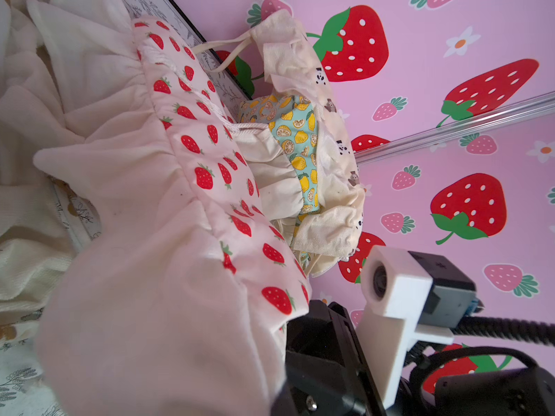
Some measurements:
**Tell me: the surface at 11,370 or the surface at 286,136, which is nearer the camera?**
The surface at 11,370.

**Tell me: the surface at 362,158 or the surface at 519,225, which is nearer the camera?**
The surface at 519,225.

**Tell me: the surface at 329,149 or the surface at 182,60, which is nearer the camera?**
The surface at 182,60.

**Find the distance between the surface at 519,306 and the camera. Report lengths in millimetres. Spell it out.**
Five hundred eighty-one millimetres.

**how far the surface at 286,136 from the surface at 11,370
Report lengths in millimetres. Spell it out.**
Three hundred seventy millimetres.

**Let me check the distance from the surface at 519,306 to the surface at 519,225. Report lengths in millimetres. Spell it out.**
One hundred eighty-eight millimetres.

**Any idea how far the surface at 329,149 is from the surface at 182,60 (millimetres)? Spell it out.**
Two hundred twenty-five millimetres.

